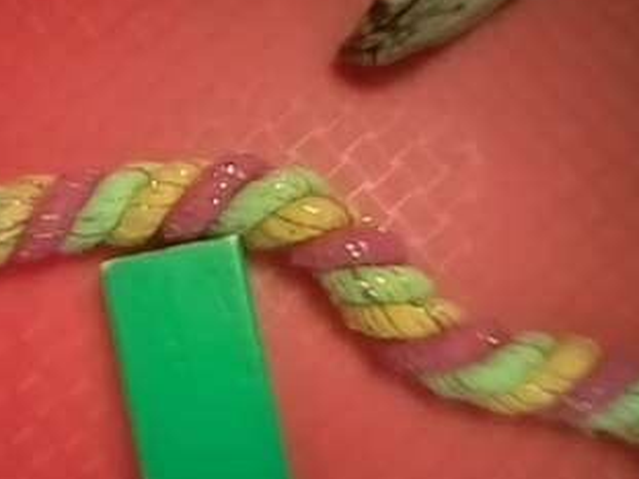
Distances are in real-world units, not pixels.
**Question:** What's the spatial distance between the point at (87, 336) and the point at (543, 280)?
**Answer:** Straight line: 0.102 m.

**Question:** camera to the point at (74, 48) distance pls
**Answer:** That's 0.151 m.

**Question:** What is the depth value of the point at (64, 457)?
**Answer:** Maybe 0.134 m.

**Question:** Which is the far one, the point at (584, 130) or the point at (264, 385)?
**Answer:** The point at (584, 130), I'd say.

